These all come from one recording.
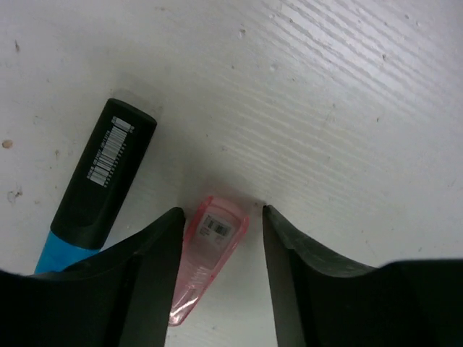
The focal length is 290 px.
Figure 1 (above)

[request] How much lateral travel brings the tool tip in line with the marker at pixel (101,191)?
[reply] 2.3 inches left.
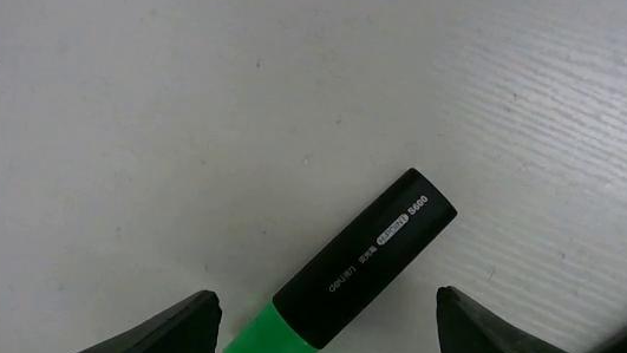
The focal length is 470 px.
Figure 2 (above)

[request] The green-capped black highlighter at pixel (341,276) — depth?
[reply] Approx. 6.7 inches.
